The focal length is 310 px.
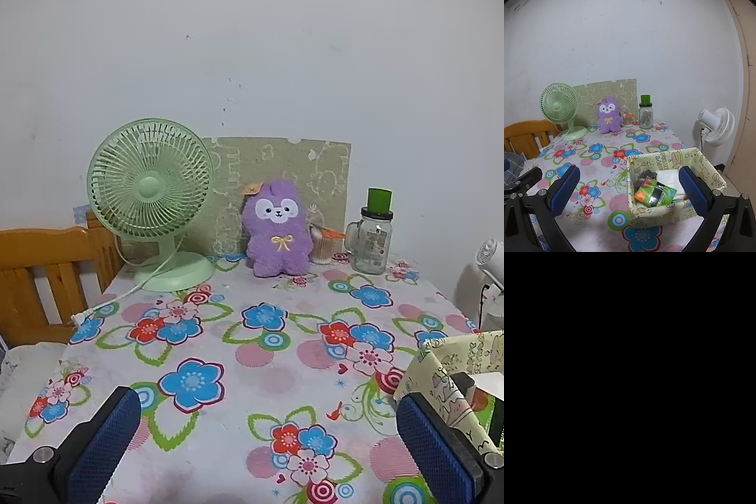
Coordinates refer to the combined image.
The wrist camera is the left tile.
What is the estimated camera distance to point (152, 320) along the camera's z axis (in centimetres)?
48.9

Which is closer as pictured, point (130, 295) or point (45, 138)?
point (130, 295)

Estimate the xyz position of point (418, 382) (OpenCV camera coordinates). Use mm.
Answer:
(167, 125, 255)

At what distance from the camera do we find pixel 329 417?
0.973 feet

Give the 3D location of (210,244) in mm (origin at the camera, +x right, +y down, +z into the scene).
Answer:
(-101, -21, 757)

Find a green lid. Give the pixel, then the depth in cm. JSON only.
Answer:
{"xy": [378, 201], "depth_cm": 61.0}

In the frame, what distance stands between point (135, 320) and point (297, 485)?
1.210ft

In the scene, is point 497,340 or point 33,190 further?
point 33,190

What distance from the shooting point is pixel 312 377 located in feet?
1.185

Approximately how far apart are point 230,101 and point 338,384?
2.001 ft

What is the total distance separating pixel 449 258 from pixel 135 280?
34.31 inches

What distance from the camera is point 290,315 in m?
0.498

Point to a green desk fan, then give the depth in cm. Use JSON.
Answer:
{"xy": [151, 202], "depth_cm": 48.0}

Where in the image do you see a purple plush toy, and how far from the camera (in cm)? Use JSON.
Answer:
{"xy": [276, 228], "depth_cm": 63.1}

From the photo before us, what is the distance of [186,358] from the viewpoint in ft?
1.308

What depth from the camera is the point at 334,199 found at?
741mm

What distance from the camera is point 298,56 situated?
0.612m

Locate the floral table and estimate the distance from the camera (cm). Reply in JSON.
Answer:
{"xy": [244, 353], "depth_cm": 40.8}

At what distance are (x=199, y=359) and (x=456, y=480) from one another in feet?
1.240

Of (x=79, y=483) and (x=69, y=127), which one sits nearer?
(x=79, y=483)

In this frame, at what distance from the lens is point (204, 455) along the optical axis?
254mm
